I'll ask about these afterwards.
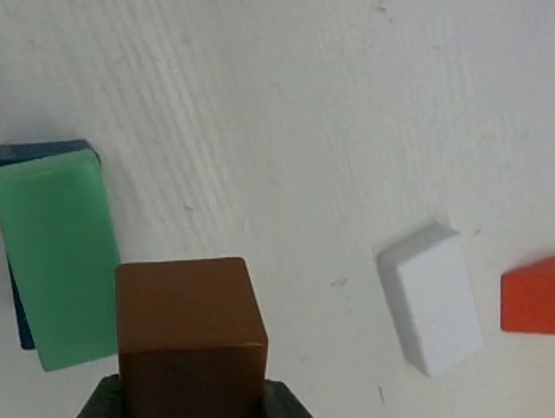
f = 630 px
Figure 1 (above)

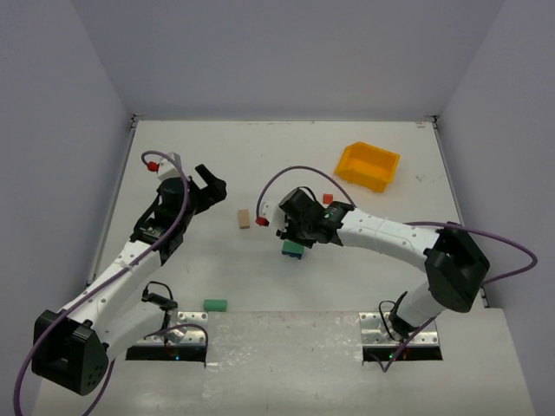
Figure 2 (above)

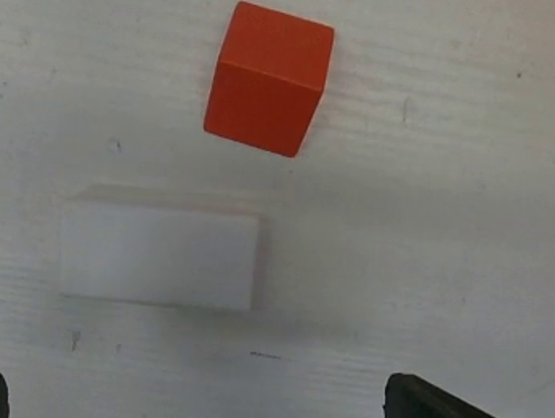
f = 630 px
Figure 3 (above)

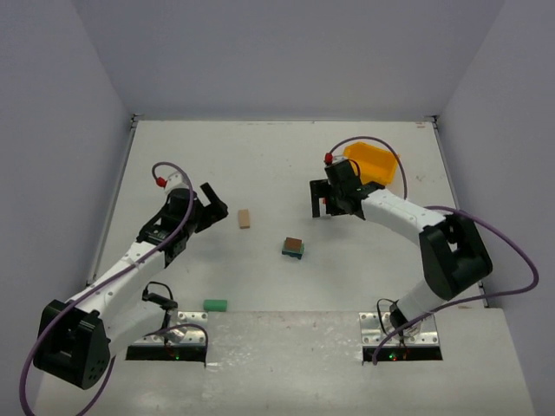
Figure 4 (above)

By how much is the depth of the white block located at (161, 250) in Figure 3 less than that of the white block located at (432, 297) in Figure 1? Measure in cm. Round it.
6cm
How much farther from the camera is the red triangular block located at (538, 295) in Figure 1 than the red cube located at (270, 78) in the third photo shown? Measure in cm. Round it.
10cm
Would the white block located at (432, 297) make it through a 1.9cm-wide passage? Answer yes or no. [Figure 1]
no
